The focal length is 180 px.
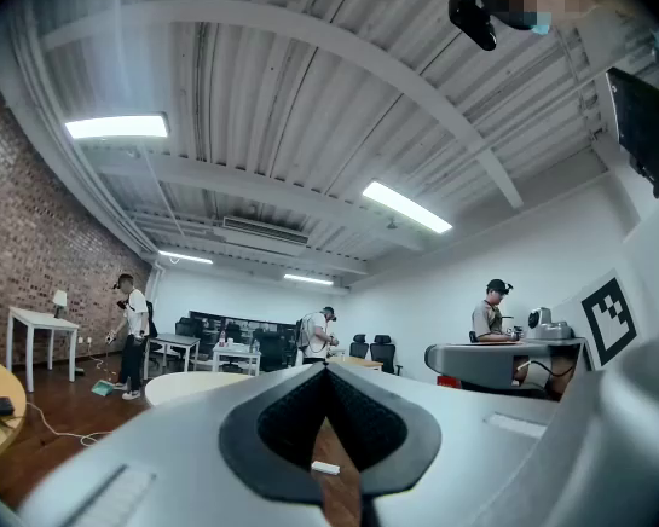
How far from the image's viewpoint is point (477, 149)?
4.118ft

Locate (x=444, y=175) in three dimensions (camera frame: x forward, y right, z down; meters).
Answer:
(1.924, 1.394, -1.083)

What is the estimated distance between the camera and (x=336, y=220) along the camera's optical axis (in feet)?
8.24

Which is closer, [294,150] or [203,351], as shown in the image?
[294,150]

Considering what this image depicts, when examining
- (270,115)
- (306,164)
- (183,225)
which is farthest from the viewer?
(183,225)

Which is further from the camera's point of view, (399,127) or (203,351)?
(203,351)

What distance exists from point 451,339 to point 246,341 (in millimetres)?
4978

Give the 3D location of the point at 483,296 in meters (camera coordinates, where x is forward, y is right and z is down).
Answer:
(2.143, 2.196, 0.443)

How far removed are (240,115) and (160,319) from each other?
5.25 metres

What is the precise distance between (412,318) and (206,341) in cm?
526.6

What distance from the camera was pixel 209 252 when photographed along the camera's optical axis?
445.7cm

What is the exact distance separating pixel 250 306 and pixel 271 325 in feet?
2.71

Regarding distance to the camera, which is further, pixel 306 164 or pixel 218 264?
pixel 218 264

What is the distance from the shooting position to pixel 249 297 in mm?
4921

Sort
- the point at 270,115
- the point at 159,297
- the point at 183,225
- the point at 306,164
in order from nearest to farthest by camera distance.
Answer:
the point at 270,115, the point at 306,164, the point at 183,225, the point at 159,297

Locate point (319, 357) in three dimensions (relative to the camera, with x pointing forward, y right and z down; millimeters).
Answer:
(2171, -121, 1209)

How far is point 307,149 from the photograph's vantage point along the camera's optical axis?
1.81m

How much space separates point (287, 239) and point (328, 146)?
167.1 cm

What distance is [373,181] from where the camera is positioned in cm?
144.3

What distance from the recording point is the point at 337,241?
12.274 feet

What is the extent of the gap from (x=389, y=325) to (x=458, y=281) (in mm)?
1722

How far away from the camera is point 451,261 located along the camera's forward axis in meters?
2.72

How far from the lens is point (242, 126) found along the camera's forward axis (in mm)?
1517
